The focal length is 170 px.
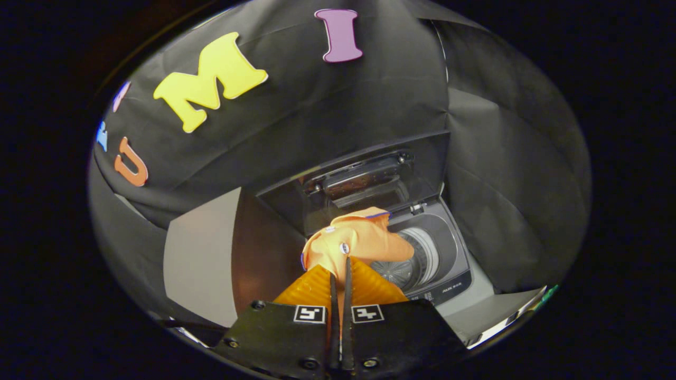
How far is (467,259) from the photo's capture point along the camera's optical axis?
27.2cm

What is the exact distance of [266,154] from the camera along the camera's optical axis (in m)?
0.598

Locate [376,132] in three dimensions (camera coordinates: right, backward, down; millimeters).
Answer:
(146, -680, -294)

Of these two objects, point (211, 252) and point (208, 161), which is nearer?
point (211, 252)

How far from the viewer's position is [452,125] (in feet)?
1.739

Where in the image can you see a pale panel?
(201, 253)

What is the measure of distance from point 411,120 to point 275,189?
0.637m

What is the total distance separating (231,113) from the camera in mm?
399

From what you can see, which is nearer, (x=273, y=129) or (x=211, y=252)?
(x=211, y=252)

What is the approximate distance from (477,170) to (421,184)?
41.7 centimetres

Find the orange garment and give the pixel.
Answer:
(356, 239)

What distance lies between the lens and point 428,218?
39.3 centimetres

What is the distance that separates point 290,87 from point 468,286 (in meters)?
0.784

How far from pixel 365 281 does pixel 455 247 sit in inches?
12.92

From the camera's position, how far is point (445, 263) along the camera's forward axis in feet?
1.030

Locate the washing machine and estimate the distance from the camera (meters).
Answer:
[454, 277], 0.262 meters

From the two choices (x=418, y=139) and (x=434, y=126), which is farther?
(x=434, y=126)

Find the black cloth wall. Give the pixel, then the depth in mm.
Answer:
(316, 115), 549 mm

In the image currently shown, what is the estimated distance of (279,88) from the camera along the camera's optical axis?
1.324 feet

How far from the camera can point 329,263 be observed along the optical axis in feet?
0.409

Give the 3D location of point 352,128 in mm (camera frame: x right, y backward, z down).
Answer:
(39, -640, -295)
